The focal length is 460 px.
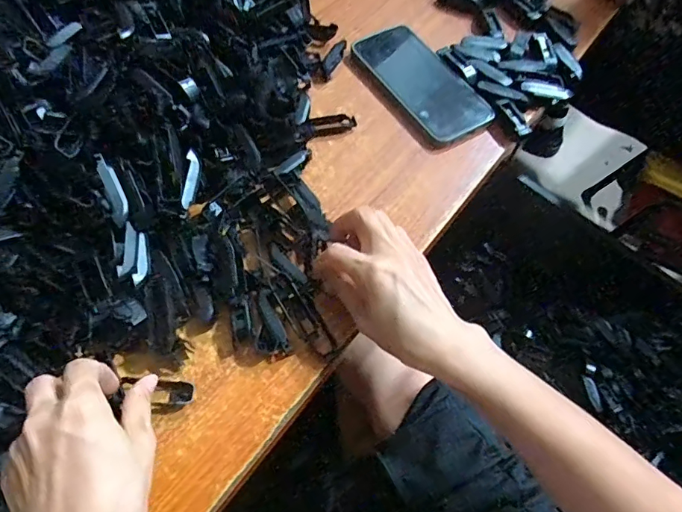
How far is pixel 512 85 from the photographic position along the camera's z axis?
1.568 ft

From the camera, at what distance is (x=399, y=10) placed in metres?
0.550

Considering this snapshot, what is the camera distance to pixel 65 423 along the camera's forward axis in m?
0.237

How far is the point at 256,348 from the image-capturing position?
34.2cm

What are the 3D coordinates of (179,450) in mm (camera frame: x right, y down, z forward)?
(-109, 131, 308)

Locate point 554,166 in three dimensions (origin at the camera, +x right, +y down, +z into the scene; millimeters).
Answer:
(559, -235, 1194)

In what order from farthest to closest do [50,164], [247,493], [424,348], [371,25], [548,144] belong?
[548,144]
[247,493]
[371,25]
[50,164]
[424,348]

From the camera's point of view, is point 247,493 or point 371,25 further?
point 247,493

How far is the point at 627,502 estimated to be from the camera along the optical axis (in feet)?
0.932

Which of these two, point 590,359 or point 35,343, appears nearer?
point 35,343

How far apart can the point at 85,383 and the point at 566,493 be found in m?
0.310

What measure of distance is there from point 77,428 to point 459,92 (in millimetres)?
438

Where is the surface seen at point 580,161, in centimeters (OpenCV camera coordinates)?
(62.5, -24.7, 119.4)

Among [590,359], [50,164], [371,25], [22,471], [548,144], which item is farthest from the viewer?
[548,144]

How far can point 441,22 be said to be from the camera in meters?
0.538

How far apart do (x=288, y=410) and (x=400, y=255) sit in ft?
0.442

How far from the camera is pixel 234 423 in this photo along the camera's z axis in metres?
0.319

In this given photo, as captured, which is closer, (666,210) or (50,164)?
(50,164)

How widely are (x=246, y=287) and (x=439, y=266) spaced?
55.2cm

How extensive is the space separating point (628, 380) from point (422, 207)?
1.696ft

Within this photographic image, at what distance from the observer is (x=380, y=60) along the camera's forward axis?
1.627 ft

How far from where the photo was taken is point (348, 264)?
12.43 inches

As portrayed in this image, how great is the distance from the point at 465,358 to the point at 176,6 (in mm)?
402
